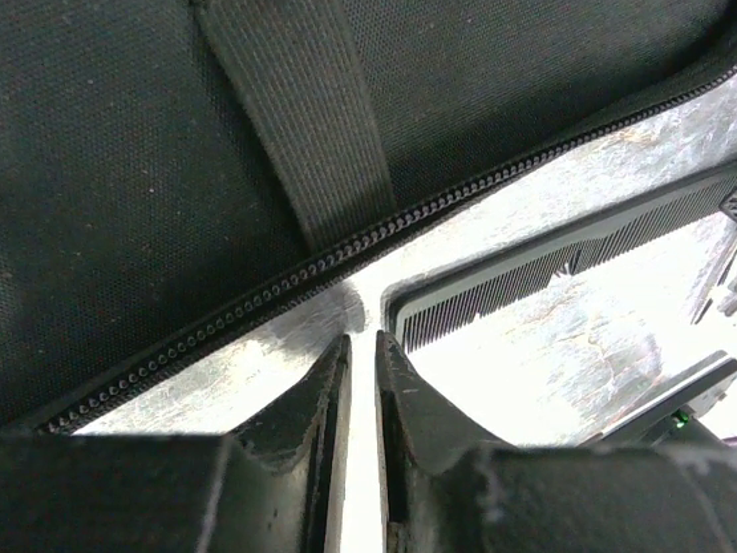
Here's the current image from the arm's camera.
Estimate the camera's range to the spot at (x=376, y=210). The spot at (x=376, y=210) sits about 10.1 cm away.
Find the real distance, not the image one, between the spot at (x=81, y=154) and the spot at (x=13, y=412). About 4.9 cm.
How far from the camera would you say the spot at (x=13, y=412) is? Its depth is about 9.0 cm.
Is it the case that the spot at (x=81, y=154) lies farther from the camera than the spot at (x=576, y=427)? No
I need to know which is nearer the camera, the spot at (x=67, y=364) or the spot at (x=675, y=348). I'd say the spot at (x=67, y=364).
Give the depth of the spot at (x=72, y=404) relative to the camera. Approximately 8.7 cm.
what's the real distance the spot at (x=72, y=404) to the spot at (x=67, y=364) I get 0.7 cm.
